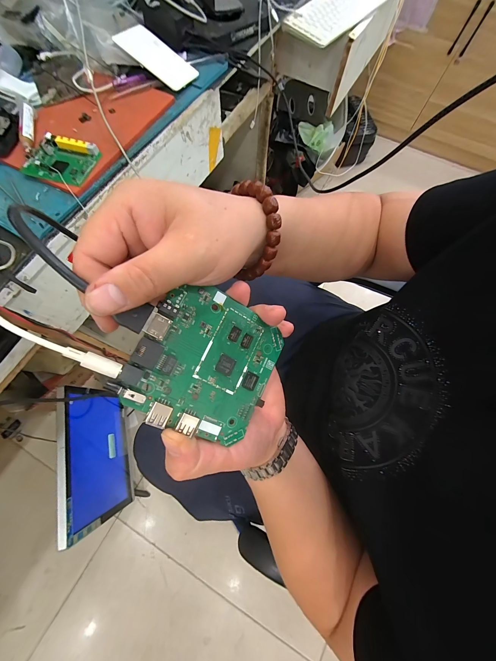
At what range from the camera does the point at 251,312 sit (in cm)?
19.3

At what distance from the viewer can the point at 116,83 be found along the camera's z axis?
0.480 metres

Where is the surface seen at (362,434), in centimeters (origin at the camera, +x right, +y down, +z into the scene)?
(11.3, 10.4, 24.4)

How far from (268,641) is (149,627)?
400 mm

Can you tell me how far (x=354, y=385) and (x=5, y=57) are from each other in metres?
0.871

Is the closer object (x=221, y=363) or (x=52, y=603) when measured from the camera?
(x=221, y=363)

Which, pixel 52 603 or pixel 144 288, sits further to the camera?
pixel 52 603

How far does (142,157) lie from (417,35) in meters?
1.662

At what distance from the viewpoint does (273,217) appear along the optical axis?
0.589 feet

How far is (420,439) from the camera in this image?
214 mm

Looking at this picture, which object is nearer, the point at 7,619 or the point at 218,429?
the point at 218,429

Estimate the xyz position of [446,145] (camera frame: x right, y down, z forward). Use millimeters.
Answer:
(1203, -1124, 1490)

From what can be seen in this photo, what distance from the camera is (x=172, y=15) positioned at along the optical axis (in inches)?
19.84

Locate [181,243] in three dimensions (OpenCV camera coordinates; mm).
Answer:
(-37, -48, 137)

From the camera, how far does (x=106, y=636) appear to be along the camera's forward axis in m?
0.809

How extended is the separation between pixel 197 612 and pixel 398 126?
2.601 m

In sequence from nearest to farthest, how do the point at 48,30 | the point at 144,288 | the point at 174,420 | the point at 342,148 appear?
the point at 144,288, the point at 174,420, the point at 48,30, the point at 342,148

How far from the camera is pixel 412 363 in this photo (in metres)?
0.235

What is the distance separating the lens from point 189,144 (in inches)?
22.29

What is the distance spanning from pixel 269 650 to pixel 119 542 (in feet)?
2.030

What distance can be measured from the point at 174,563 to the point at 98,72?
1404mm

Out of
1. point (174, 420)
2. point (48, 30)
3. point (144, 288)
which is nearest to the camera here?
point (144, 288)

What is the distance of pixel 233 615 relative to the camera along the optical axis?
83.7 centimetres
